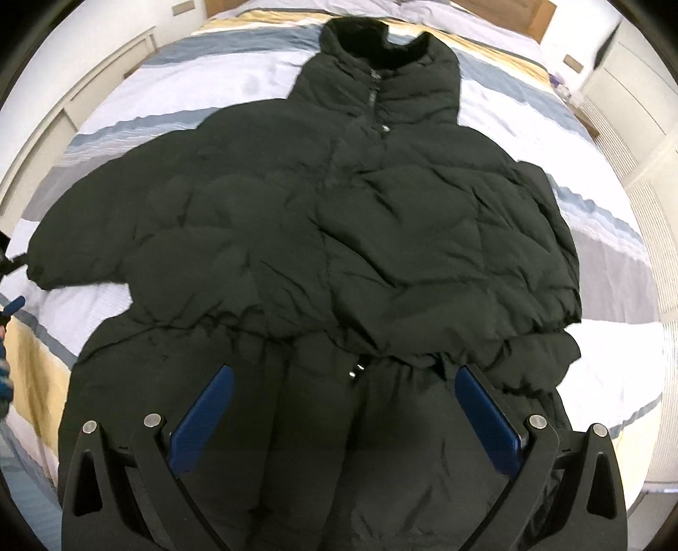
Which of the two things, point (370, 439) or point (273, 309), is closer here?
point (370, 439)

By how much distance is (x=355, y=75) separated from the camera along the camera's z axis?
279mm

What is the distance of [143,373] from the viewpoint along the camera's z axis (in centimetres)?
16.8

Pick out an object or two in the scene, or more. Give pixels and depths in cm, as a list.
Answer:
- big black coat (339, 237): 19.8 cm
- bed (529, 123): 39.5 cm

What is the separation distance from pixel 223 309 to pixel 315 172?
17.4 cm

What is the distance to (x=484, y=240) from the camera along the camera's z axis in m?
0.188

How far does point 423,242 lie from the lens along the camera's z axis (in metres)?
0.192

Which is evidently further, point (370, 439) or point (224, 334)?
point (224, 334)

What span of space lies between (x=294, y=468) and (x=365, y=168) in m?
0.291

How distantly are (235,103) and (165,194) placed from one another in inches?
9.95

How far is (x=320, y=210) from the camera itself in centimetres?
20.7

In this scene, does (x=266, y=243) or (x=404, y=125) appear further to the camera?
(x=404, y=125)

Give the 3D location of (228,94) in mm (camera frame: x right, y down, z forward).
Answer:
(-219, -370, 358)

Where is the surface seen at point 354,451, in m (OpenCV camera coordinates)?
(0.007, 0.111, 0.154)

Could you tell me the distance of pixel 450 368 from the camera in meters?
0.183

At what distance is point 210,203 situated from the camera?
0.761 ft

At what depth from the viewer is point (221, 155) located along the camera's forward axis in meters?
0.257

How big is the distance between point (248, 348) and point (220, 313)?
0.121 ft
